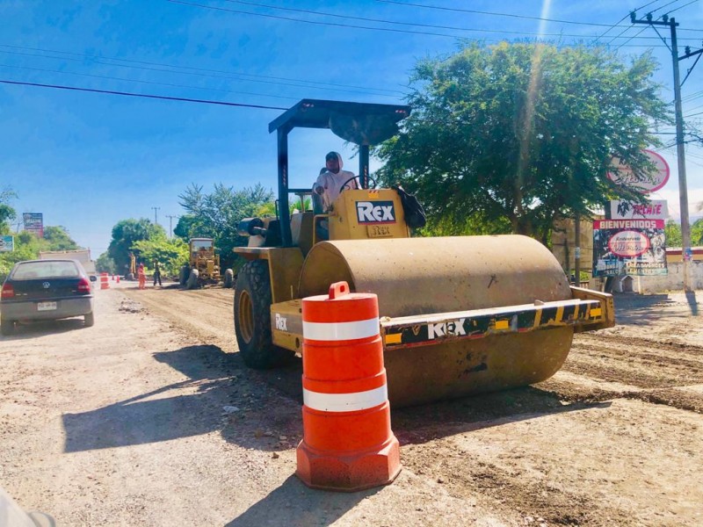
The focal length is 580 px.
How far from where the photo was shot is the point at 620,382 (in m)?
5.57

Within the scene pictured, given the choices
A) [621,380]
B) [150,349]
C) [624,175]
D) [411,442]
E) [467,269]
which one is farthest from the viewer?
[624,175]

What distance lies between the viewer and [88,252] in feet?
137

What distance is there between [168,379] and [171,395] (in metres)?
0.81

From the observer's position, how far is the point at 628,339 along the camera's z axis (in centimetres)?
842

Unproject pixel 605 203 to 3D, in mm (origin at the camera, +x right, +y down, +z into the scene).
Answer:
(7334, -1741, 16875)

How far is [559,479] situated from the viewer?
321cm

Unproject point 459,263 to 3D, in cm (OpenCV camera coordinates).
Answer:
(89, 0, 482)

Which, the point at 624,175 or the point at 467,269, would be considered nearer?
the point at 467,269

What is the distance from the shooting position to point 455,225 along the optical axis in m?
18.5

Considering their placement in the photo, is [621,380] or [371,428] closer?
[371,428]

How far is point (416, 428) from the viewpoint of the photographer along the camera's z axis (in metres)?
4.30

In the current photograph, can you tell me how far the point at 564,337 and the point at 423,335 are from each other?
5.78 feet

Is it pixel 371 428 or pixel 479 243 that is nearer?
pixel 371 428

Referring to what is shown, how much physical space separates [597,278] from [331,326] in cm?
1556

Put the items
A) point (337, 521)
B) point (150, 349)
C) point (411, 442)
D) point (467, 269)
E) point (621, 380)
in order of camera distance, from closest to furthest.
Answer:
point (337, 521) → point (411, 442) → point (467, 269) → point (621, 380) → point (150, 349)

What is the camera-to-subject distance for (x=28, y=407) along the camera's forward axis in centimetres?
541

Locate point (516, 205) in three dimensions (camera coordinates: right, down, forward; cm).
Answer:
(486, -170, 1720)

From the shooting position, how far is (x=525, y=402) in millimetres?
4891

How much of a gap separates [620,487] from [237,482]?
2.11 meters

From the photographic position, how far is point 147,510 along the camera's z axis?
3107mm

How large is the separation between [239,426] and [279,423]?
312mm

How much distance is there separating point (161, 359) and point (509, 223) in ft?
45.1
